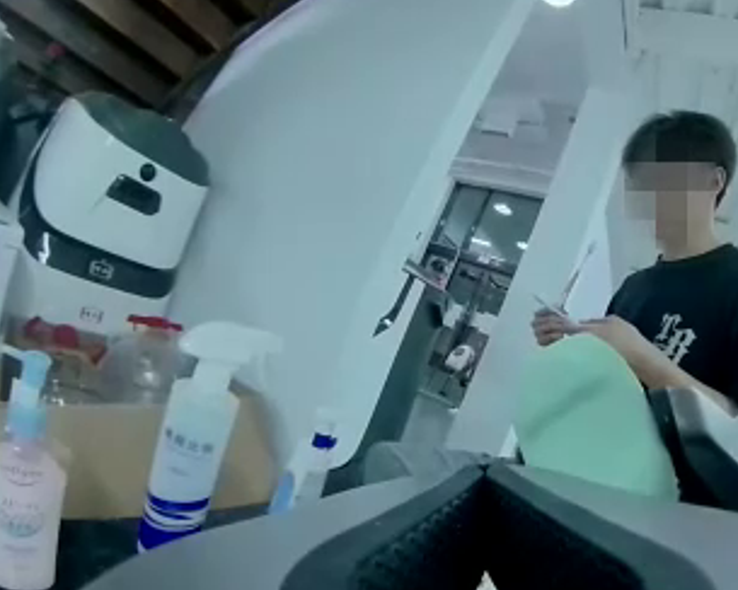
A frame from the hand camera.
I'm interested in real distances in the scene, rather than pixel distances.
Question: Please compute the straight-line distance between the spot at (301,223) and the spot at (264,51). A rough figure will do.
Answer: 4 feet.

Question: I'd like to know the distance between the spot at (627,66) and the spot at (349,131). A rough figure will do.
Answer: 5 feet.

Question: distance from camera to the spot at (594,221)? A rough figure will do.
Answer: 5 feet.

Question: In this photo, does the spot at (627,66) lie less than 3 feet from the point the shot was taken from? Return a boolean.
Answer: False

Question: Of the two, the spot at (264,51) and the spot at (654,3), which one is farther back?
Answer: The spot at (264,51).

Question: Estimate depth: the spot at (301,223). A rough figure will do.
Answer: 3 feet.

